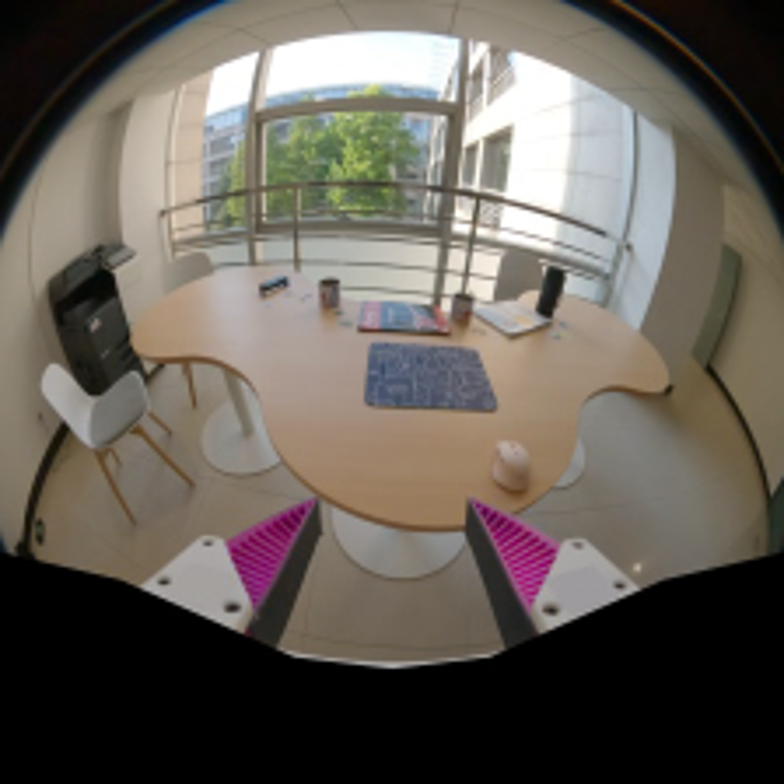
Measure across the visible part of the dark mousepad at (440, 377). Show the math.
True size ≈ 30.7 cm
Edge pixels: (365, 374), (488, 379)
Size in pixels = sqrt((488 - 365)^2 + (379 - 374)^2) = 123 px
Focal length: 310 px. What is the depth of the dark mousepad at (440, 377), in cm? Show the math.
Depth = focal length * true size / size in pixels = 310 * 30.7 / 123 = 77.4 cm
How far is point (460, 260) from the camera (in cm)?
217.4
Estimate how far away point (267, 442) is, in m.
1.490
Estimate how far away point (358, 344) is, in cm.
83.7
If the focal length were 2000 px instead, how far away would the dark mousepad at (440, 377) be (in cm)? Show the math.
Depth = focal length * true size / size in pixels = 2000 * 30.7 / 123 = 499.2 cm
